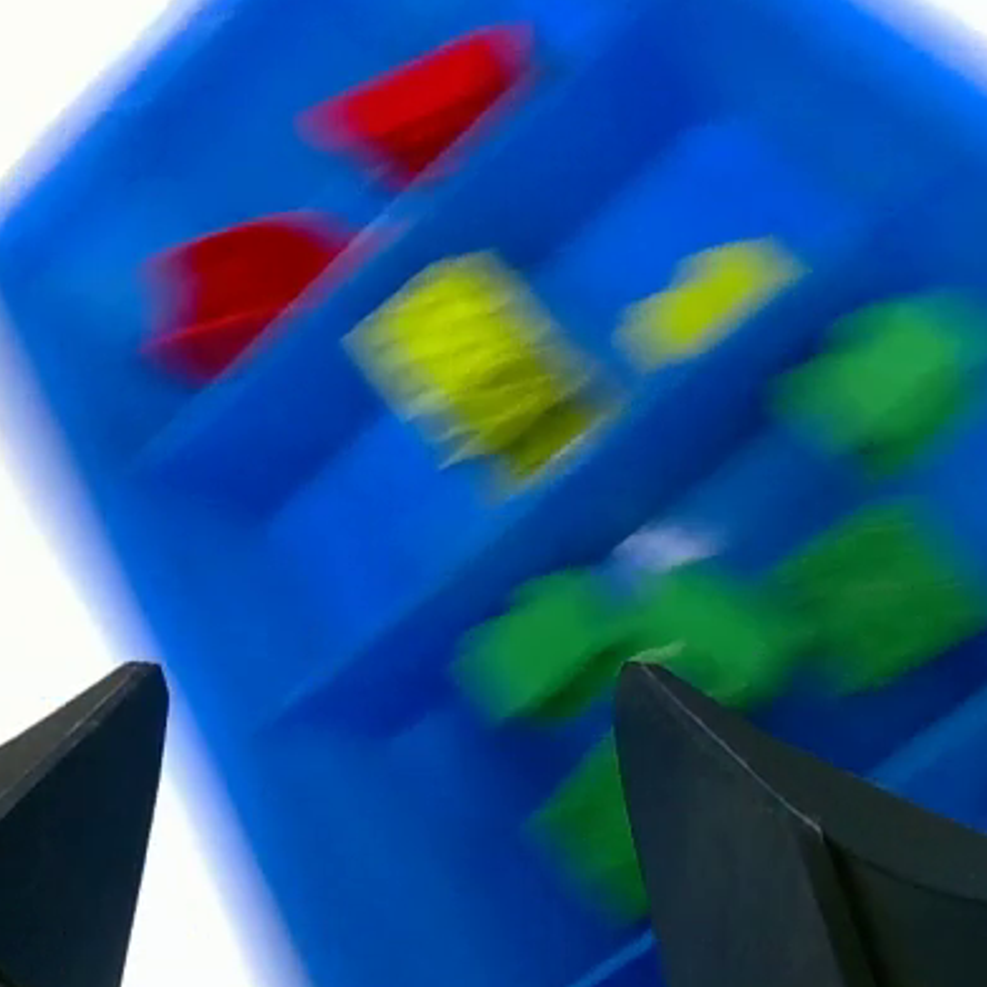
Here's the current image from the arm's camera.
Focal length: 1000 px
Is the horizontal gap from the bright-blue compartmented plastic tray at <306, 561> to the left edge bigger than half the image width?

no

To slide the green lego at <884, 599> to the horizontal centre of the photo, which way should it move, right or left?

left

